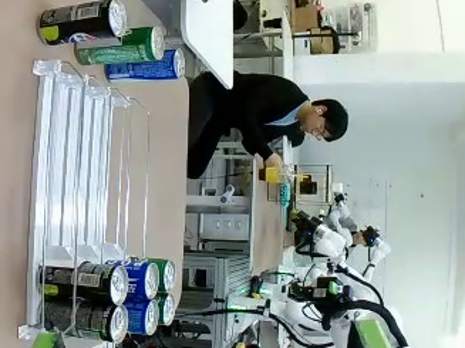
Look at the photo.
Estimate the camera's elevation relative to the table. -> 41.2 centimeters
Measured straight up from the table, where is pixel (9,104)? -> 0.0 centimeters
